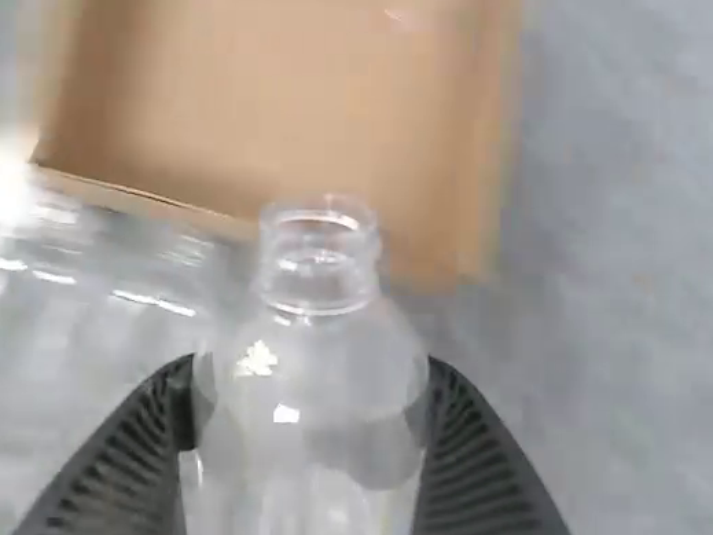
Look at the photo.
The straight-line distance between the cardboard box at 282,80 and point 94,200 is 0.09 metres.
The camera sees the cardboard box at 282,80 at a depth of 0.26 metres.
distance from point 488,304 to point 510,312 is roughly 0.01 metres
From point 699,534 to point 552,290 it is 0.12 metres.
A straight line from point 507,336 to point 665,388 would be 0.08 metres long.
Along the camera's viewing axis, point 665,388 is 0.28 metres out.
